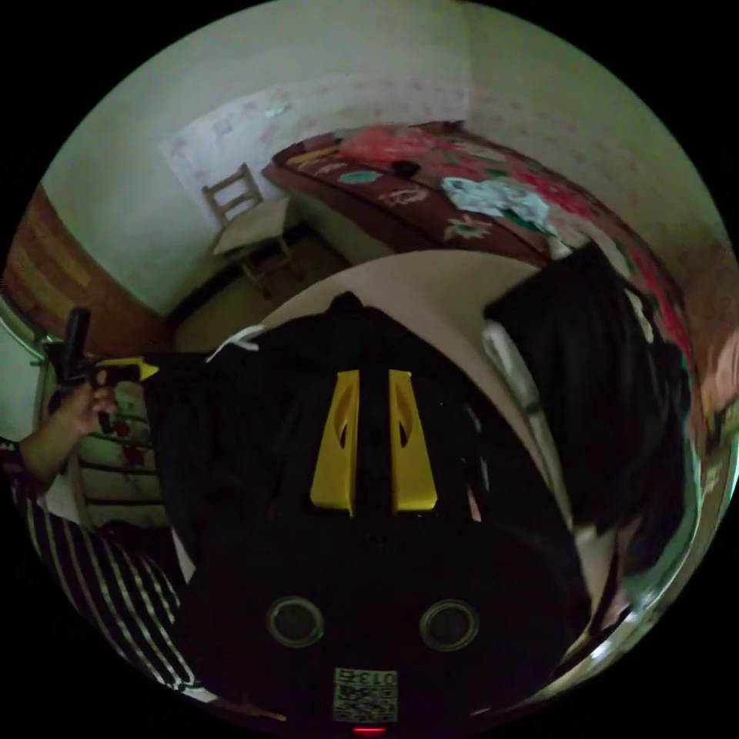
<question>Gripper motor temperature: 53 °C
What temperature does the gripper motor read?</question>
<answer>53 °C</answer>
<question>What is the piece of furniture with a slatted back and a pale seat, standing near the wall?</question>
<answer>A wooden chair</answer>
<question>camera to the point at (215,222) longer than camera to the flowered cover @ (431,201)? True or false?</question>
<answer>true</answer>
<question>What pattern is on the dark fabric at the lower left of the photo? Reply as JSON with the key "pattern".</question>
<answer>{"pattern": "light stripes"}</answer>
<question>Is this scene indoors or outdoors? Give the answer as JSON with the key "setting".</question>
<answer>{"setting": "indoors"}</answer>
